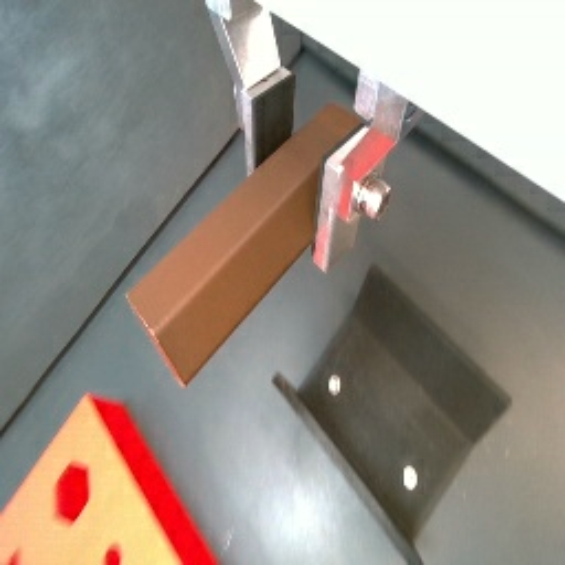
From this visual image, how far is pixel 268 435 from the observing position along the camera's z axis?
0.300m

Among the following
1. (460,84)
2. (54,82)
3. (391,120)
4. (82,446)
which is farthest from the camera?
(54,82)

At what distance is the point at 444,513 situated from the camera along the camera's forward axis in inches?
9.95

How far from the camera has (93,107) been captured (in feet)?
1.118

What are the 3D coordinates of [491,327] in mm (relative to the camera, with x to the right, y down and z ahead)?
(175, 26, 279)

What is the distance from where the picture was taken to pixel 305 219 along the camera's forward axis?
135mm

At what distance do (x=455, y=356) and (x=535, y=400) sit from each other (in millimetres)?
72

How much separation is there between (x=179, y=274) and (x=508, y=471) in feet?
0.871

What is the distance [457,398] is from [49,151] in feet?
1.311

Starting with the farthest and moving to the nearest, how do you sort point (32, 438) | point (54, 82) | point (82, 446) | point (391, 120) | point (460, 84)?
1. point (32, 438)
2. point (54, 82)
3. point (82, 446)
4. point (391, 120)
5. point (460, 84)

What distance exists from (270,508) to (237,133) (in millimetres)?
297

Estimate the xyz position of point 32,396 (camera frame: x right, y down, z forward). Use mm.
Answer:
(-266, 91, 374)

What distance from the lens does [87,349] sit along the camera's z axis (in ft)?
1.220

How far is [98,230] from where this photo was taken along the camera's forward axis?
36.3cm

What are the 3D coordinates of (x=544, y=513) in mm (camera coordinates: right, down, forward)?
(186, 119, 239)

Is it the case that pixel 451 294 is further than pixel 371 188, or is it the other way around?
pixel 451 294

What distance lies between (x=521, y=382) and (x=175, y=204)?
34.7 cm

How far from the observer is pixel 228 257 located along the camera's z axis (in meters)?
0.115

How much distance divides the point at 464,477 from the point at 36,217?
42.1 centimetres

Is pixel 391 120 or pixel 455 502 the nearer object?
pixel 391 120

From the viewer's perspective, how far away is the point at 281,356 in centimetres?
31.6

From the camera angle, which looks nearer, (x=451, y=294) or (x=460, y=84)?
(x=460, y=84)

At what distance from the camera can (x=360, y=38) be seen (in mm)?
78
